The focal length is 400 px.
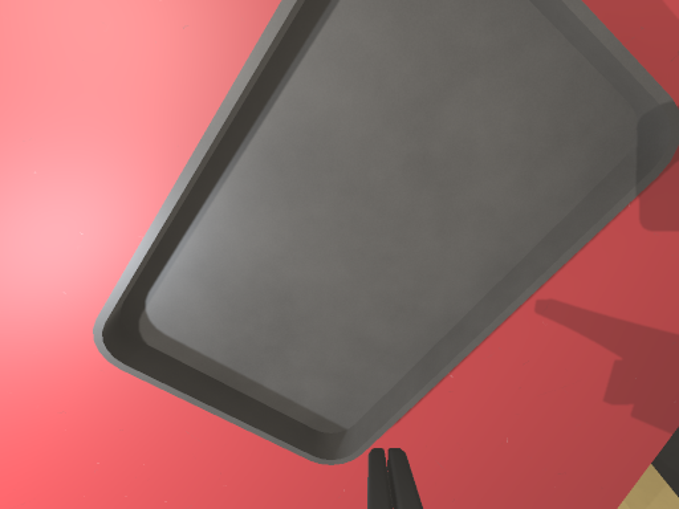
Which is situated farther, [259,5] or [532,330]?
[532,330]

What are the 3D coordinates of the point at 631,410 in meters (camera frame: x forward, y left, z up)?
(0.281, -0.203, -0.108)

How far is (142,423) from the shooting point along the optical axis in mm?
276

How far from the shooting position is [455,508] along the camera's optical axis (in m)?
0.32

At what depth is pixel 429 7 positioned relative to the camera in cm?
17.4

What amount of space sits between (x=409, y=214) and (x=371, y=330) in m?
0.08

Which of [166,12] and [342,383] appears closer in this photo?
[166,12]

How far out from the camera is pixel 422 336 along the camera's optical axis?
0.810ft

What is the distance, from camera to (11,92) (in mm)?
188

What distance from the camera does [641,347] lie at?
258mm

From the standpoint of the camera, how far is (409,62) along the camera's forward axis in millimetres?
183

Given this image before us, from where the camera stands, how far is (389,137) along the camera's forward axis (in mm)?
197

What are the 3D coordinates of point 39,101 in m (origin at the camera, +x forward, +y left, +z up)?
(0.189, 0.141, 0.072)

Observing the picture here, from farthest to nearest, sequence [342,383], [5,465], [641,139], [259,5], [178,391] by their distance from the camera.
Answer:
[5,465], [342,383], [178,391], [641,139], [259,5]

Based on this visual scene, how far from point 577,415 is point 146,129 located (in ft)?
1.06

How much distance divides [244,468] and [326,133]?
0.25m

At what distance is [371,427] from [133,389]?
15.7cm

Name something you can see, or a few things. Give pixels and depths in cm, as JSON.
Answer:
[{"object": "tray", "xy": [381, 208], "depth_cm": 21.2}]
